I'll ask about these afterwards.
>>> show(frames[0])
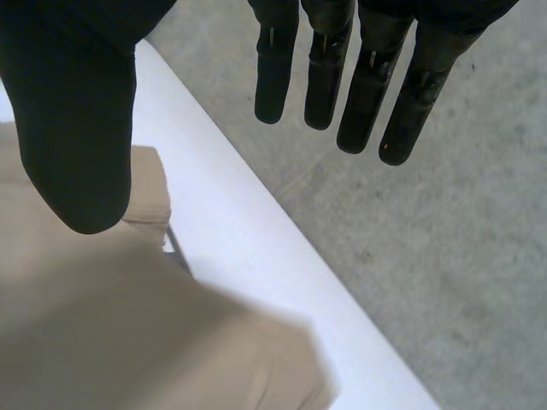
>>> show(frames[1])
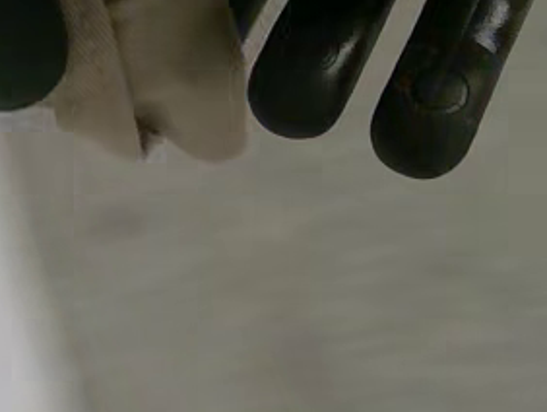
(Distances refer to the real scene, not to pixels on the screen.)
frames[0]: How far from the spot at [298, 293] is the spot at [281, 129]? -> 14.2 inches
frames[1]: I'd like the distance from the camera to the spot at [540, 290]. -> 18.3 inches
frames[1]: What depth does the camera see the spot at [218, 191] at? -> 19.6 inches
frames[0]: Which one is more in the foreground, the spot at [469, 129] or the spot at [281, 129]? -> the spot at [469, 129]
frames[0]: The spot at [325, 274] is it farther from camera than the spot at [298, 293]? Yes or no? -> yes
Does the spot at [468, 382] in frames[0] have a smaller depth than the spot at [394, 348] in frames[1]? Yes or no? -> no
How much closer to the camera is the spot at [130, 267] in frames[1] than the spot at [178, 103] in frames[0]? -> 8.3 inches
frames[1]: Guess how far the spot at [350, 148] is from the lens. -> 19.3 inches
